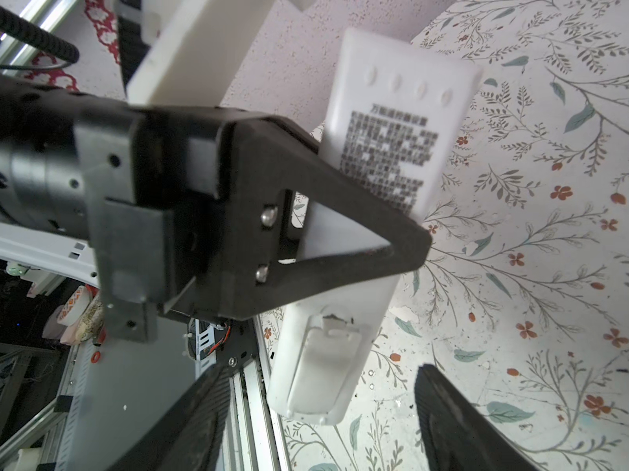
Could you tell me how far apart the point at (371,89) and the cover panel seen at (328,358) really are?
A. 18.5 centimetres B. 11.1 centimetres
B
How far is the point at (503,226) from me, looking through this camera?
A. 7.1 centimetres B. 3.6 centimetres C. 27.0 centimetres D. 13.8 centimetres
C
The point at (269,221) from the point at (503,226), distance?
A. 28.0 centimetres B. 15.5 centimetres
A
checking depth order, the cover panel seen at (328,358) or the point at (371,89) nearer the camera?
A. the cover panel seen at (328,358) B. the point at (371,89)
B
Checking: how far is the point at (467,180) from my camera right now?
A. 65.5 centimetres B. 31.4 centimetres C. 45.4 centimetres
B
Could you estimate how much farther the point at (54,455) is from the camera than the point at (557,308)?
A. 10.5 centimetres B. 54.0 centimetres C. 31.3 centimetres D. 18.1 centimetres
C
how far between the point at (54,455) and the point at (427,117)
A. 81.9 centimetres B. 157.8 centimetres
A
